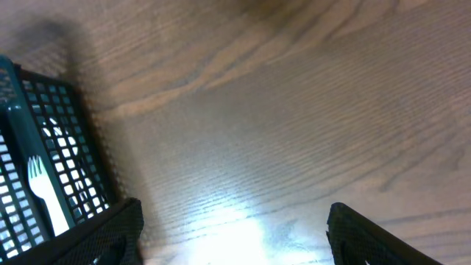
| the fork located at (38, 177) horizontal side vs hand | left |
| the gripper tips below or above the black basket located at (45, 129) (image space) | below |
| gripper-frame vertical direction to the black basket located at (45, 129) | down |
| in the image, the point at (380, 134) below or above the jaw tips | above |
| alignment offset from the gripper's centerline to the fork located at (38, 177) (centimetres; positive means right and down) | [-24.6, 10.5] |
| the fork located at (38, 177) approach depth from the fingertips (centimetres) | 17.3 |
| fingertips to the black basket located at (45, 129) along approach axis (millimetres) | 141 |
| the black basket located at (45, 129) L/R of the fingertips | left |
